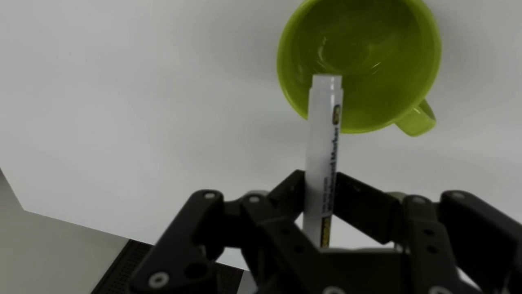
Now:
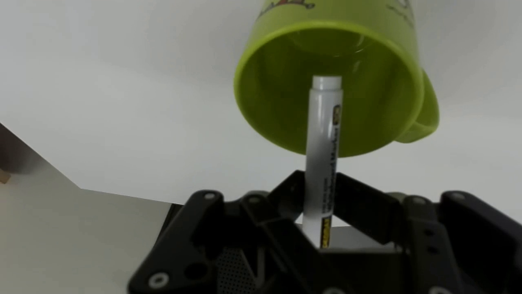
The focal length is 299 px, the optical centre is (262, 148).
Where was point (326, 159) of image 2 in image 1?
moved
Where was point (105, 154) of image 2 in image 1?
[77, 164]
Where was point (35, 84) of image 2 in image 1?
[37, 69]
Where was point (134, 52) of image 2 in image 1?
[158, 47]
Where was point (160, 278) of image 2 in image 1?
on the gripper
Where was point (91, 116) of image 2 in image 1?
[82, 115]
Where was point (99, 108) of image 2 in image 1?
[95, 106]
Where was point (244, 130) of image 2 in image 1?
[239, 148]
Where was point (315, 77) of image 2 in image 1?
moved
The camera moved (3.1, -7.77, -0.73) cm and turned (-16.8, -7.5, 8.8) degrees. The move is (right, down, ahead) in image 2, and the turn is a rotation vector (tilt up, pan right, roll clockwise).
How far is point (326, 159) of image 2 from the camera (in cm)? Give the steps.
In image 1: it moved, so can't triangulate
Depth by eye ≈ 14.0 cm
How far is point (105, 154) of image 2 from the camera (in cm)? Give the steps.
In image 1: (77, 164)
Lens distortion: small
Without the rotation = (77, 164) rotated by (16.8, 7.5, -8.8) degrees = (123, 101)
Parallax in y = 101 - 154 = -53 px
Pixels from centre = 101 - 148 = -47 px
Depth = (focal length · move down - pixels from centre · move ahead) / parallax = (299 · (-7.77) - (-47) · (-0.73)) / (-53) = (-2323.23 - 34.31) / (-53) = -2357.54 / (-53) = 44.5 cm
